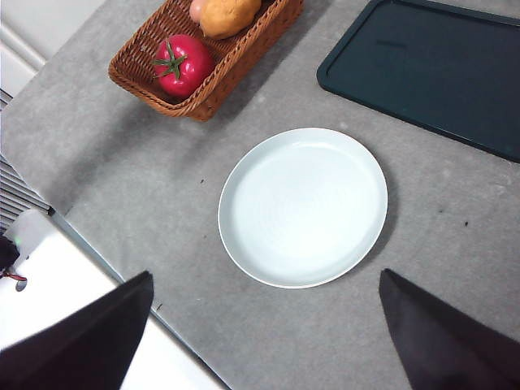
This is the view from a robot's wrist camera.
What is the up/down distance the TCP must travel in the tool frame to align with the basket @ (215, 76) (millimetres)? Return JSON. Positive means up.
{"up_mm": 43}
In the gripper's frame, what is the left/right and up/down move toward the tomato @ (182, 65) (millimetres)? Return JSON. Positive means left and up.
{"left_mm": 112, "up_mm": 55}
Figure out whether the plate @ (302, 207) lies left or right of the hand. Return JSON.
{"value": "right"}
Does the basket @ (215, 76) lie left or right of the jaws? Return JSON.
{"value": "left"}
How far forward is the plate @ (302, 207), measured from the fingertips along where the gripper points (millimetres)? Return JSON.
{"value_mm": 265}
